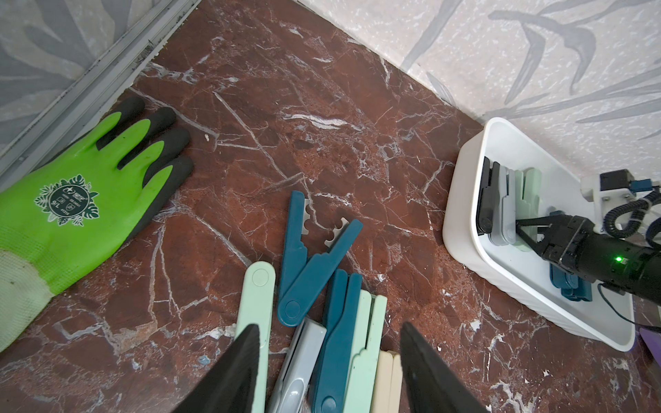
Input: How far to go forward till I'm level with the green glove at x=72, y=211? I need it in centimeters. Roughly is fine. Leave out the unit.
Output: 12
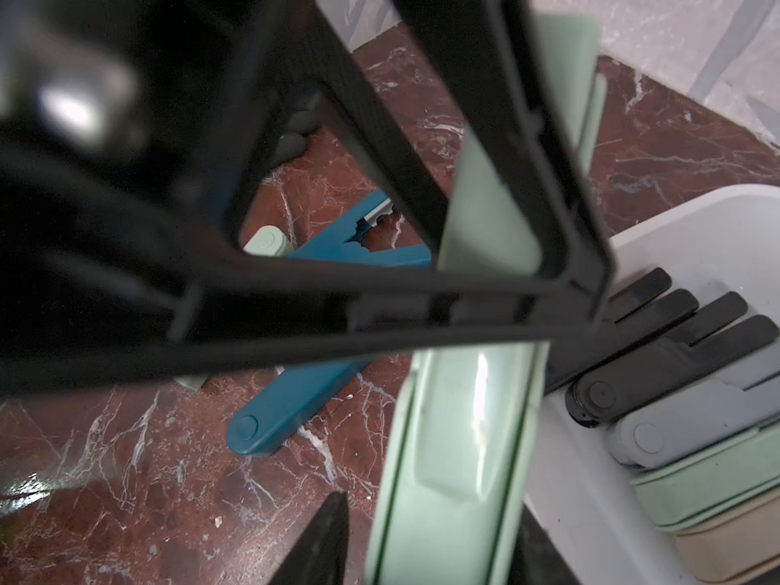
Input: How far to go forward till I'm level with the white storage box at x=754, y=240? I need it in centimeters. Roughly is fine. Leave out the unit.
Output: 17
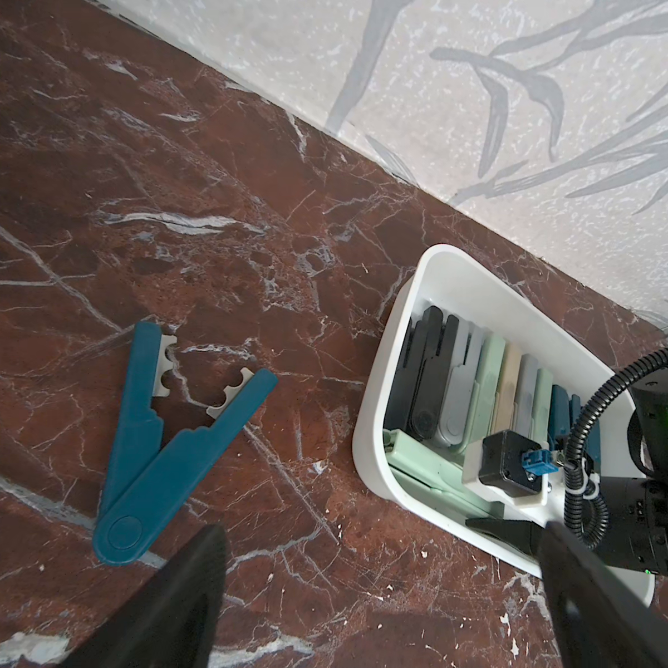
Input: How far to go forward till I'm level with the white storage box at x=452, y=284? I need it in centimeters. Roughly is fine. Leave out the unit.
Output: 33
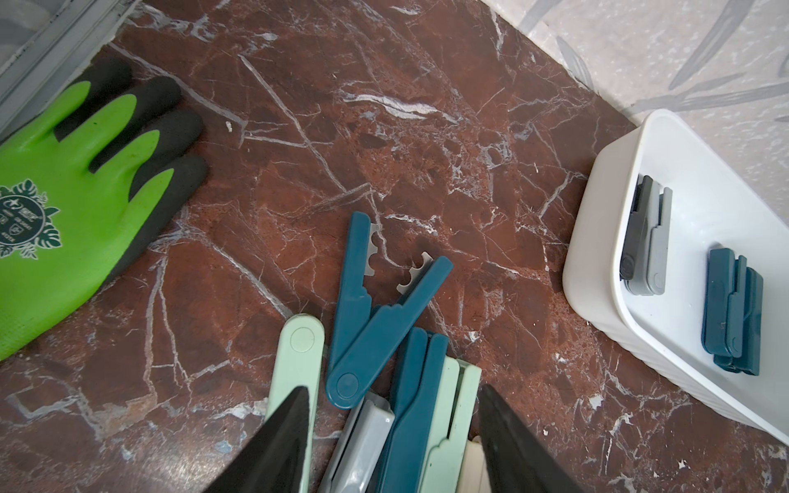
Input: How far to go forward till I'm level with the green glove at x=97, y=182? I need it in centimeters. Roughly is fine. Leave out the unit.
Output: 11
